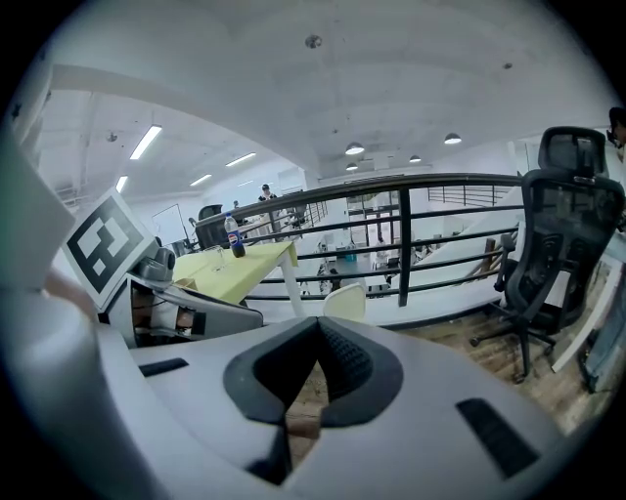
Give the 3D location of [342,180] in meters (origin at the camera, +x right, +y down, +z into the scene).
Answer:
(1.306, -3.240, 6.797)

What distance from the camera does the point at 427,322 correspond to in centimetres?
84.7

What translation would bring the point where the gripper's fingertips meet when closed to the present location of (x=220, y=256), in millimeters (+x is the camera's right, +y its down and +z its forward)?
(-429, -7, 498)

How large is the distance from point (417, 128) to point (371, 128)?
166.9 cm

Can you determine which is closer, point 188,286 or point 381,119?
point 188,286

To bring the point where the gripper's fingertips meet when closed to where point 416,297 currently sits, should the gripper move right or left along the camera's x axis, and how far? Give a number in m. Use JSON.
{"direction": "right", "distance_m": 0.829}

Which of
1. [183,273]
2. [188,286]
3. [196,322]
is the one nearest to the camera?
[196,322]

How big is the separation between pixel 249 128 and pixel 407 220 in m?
2.628

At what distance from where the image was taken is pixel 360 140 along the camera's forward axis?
14.643ft

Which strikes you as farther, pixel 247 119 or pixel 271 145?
pixel 271 145

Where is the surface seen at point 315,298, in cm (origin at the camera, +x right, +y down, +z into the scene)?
(-0.5, 41.0, 112.1)

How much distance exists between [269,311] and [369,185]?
4.266 feet

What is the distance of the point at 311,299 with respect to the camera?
112.7 cm

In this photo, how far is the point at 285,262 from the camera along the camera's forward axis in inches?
33.02

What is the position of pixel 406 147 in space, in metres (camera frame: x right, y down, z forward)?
(3.485, -3.808, 4.551)

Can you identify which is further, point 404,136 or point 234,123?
point 404,136

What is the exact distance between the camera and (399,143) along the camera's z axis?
14.460 ft

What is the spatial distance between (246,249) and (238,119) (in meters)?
2.116

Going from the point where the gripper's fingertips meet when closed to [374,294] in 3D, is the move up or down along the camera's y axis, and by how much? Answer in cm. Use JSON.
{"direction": "down", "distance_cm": 30.3}

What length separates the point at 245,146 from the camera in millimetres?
3927

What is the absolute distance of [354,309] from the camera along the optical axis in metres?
0.586

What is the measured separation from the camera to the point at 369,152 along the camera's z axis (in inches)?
202.29

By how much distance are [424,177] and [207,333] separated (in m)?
1.036

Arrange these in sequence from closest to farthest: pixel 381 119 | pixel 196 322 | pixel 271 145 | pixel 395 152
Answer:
1. pixel 196 322
2. pixel 271 145
3. pixel 381 119
4. pixel 395 152

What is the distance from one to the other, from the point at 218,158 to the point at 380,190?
5.580 m

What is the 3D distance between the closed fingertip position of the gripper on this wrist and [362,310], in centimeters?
58.4

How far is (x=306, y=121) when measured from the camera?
3361mm
